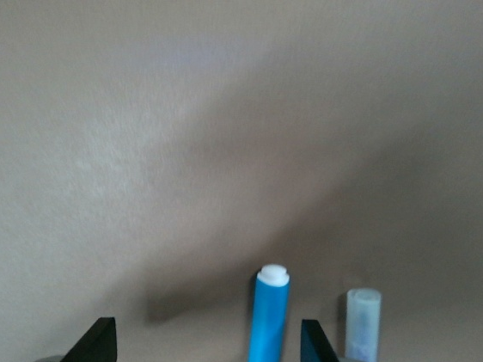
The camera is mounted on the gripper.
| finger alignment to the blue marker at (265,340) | Right: 0.026m / down: 0.004m |
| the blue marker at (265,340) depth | 0.161m |
